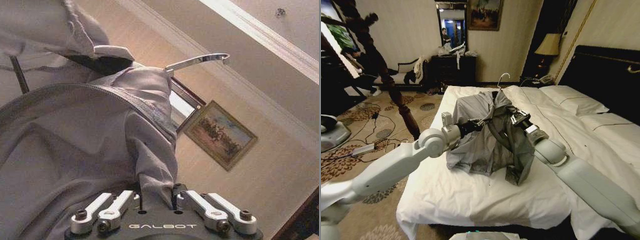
Operator: At what distance from the camera does the surface at 315,104 appear? Reply in plain English.
Robot: I'd estimate 2.89 m.
Operator: Work out how far the surface at 246,124 is from the camera's viewpoint. Reply in plain English.
Robot: Close to 3.52 m.
Operator: Guess how far the surface at 278,180 is from the lens. Reply in plain English.
Robot: Depth: 3.36 m.
Operator: What distance separates the surface at 272,208 from the surface at 262,174? Reply in plain English.
Robot: 0.47 m or so.
